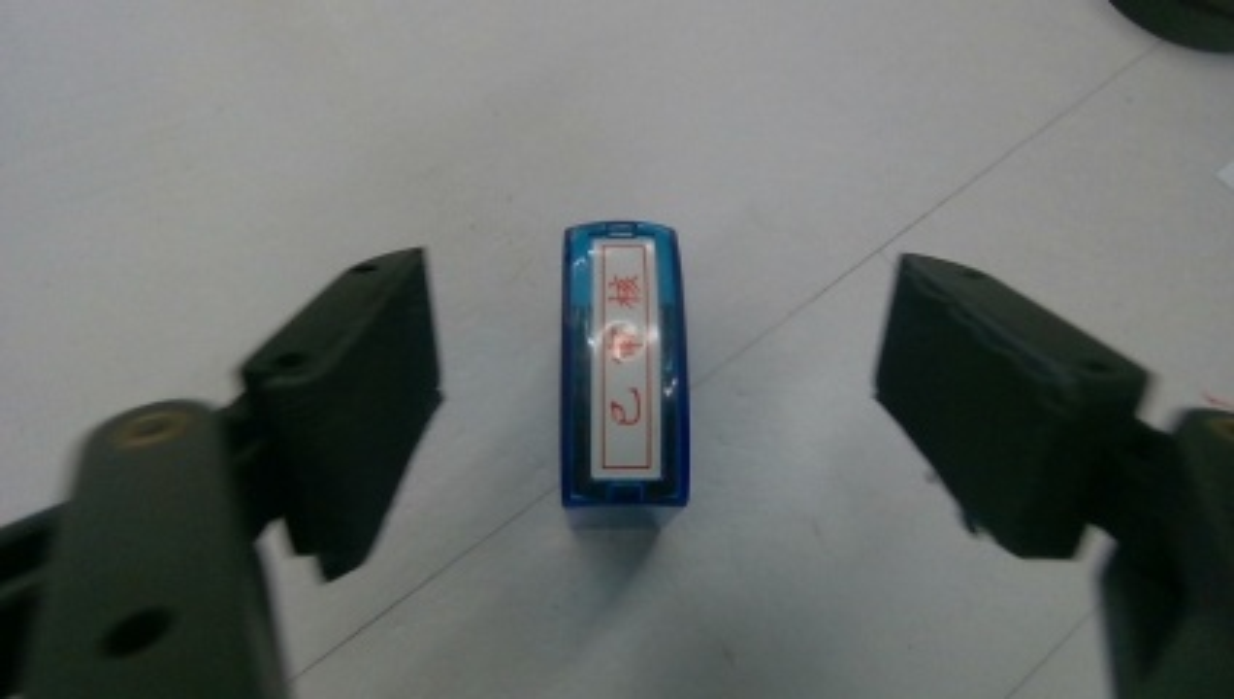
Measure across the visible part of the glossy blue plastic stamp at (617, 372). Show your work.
Real span: about 1.8 cm
Opposite edges: (563, 372), (685, 372)
Span in pixels = 685 - 563 = 122 px
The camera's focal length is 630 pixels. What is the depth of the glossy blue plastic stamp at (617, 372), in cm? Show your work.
Depth = focal length * real span / span in pixels = 630 * 1.8 / 122 = 9.3 cm
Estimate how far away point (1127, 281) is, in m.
0.163
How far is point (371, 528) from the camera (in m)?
0.084
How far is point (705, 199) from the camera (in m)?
0.168
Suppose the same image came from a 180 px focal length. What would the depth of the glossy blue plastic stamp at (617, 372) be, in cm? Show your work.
Depth = focal length * real span / span in pixels = 180 * 1.8 / 122 = 2.7 cm
